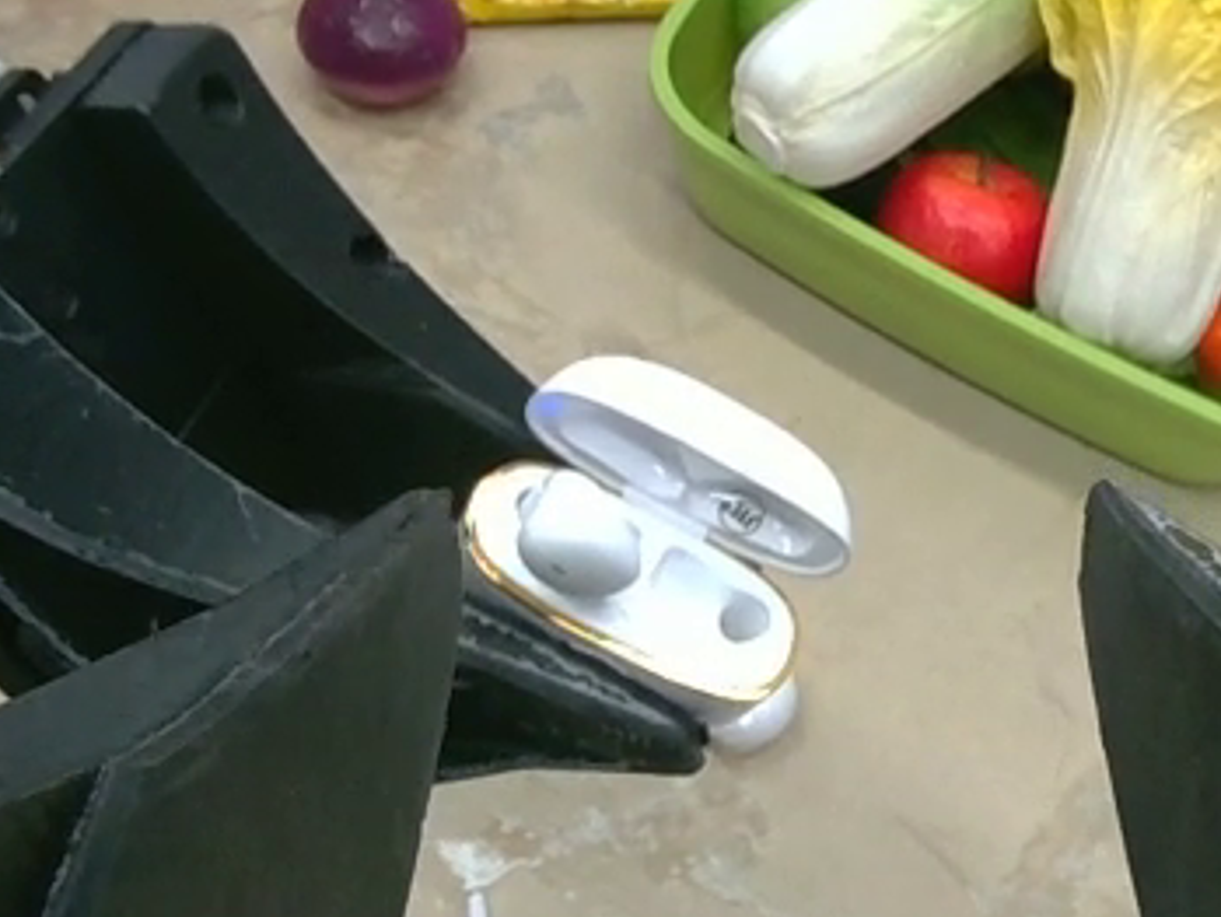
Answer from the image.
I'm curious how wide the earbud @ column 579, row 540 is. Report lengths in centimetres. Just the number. 1.9
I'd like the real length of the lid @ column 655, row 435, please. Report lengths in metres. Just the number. 0.049
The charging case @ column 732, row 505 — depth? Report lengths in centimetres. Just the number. 20.6
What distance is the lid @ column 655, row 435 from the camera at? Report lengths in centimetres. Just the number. 19.8
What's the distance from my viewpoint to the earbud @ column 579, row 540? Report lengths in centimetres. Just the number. 19.5
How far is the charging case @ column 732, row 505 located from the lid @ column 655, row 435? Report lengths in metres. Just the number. 0.017
